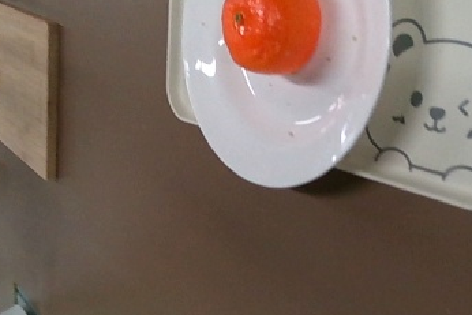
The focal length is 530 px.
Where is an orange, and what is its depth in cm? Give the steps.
Location: (272, 12)
Edge pixels: (223, 23), (319, 23)
Apparent span = 319 - 223 = 96 px
Real span ≈ 7.1 cm
Depth = focal length * real span / apparent span = 530 * 7.1 / 96 = 39.2 cm
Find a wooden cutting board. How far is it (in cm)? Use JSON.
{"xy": [19, 117], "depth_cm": 86.2}
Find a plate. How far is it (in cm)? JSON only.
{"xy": [280, 131], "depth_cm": 44.7}
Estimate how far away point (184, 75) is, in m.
0.537
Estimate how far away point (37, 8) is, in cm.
79.3
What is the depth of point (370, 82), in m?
0.364
